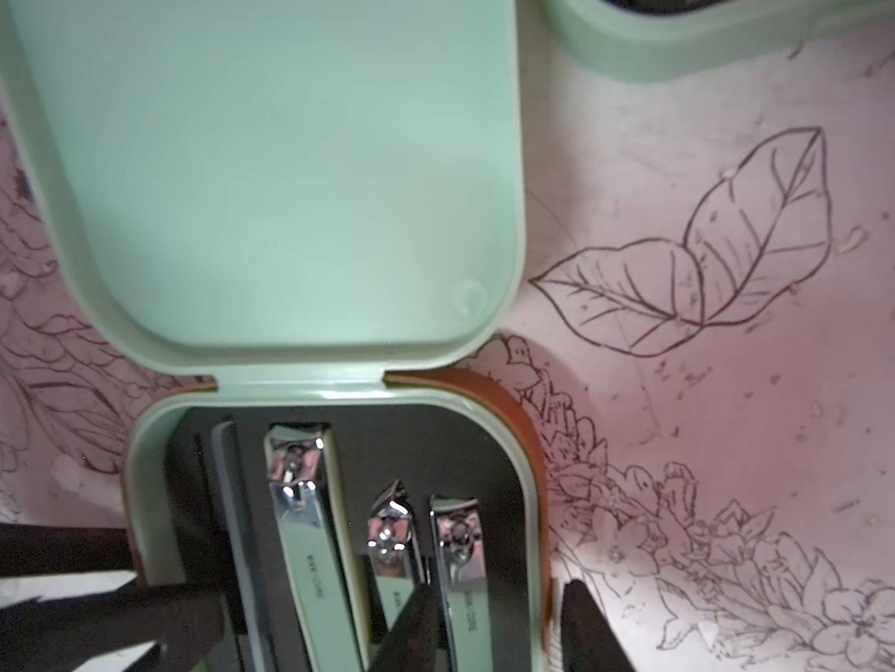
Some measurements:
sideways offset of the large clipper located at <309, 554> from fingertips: Left by 0.05m.
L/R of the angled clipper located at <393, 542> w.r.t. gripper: Left.
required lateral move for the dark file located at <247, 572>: Left.
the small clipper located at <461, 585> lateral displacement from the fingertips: Left by 0.01m.
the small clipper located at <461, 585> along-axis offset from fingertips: 0.01m.
